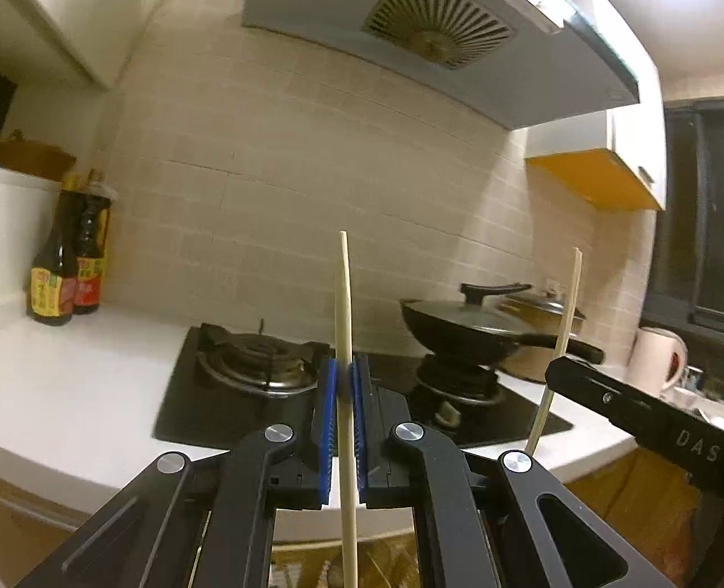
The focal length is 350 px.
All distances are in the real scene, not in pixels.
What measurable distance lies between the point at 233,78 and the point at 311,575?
934 mm

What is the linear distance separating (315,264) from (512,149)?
2.505ft

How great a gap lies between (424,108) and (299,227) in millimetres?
498

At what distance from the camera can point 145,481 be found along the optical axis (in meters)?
0.057

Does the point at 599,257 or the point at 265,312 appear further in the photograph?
the point at 599,257

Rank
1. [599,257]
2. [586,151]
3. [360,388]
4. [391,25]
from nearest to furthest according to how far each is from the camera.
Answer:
1. [360,388]
2. [391,25]
3. [586,151]
4. [599,257]

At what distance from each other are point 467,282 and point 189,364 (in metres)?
0.817

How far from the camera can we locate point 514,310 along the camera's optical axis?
0.943 meters

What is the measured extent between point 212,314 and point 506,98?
999 mm

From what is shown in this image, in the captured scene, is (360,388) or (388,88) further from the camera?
(388,88)

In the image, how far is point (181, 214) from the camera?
0.715 metres

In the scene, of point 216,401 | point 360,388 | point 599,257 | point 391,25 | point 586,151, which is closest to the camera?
point 360,388

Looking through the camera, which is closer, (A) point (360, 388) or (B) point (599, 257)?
(A) point (360, 388)

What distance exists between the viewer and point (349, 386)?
0.377 ft

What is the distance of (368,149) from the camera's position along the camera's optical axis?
0.846 metres

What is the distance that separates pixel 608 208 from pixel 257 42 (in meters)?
1.452

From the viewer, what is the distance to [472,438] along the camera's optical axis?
19.25 inches

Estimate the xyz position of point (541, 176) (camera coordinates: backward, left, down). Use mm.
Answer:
(-1082, -654, -419)

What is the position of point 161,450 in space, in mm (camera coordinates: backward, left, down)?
(-285, 203, 163)

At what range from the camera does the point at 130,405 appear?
33.6 centimetres

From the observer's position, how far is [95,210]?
20.60 inches

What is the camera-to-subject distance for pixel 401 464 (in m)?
0.074

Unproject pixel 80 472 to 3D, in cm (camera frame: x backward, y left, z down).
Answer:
(-20.0, 24.7, 16.3)
